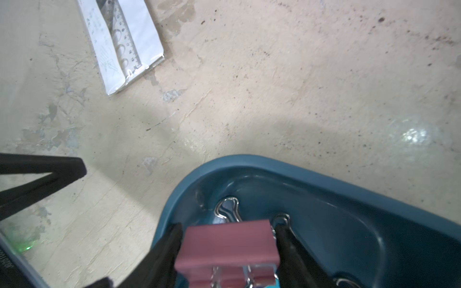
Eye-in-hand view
lateral correction for the packaged ruler at (124, 35) = left
sensor-to-packaged ruler at (124, 35) distance (centimetres) = 18.2
Cam view up-or-down from the gripper's centerline for the packaged ruler at (124, 35) = up
